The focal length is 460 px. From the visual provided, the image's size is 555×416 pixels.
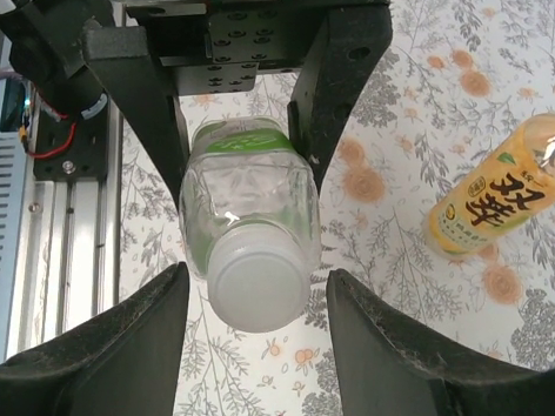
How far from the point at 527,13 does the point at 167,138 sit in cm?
66.8

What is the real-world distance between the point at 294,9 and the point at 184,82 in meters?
0.082

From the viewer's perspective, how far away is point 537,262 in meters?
0.493

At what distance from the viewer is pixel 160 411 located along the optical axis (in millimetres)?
109

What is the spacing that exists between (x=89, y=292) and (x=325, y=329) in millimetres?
220

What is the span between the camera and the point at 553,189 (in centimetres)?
33.5

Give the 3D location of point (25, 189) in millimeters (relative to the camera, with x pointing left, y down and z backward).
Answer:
(250, -18, -448)

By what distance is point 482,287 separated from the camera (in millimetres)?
472

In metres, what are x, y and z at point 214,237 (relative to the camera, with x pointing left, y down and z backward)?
(0.022, 0.011, -0.161)

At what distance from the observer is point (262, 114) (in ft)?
1.725

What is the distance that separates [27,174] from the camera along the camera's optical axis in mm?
455

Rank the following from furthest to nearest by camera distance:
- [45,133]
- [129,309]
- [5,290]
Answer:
[45,133] → [5,290] → [129,309]

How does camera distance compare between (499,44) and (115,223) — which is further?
(499,44)

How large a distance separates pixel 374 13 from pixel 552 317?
1.429 ft

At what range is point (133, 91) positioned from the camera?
6.35 inches

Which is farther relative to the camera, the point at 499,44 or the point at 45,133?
the point at 499,44

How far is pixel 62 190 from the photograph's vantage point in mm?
453
